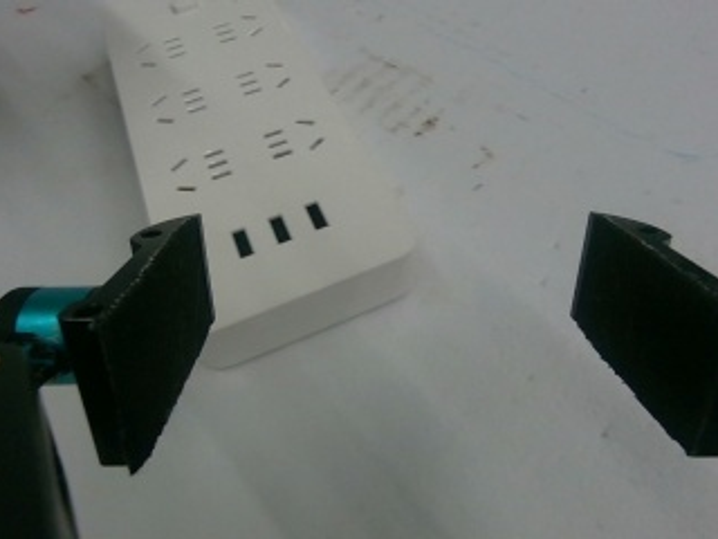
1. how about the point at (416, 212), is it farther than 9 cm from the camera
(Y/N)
Y
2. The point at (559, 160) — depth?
22.5 cm
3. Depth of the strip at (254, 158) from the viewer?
19.2 cm
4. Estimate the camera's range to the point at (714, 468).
15.5 cm
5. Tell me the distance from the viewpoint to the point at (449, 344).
18.0 cm
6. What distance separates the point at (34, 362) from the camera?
7.6 cm
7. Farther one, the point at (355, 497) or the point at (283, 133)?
the point at (283, 133)
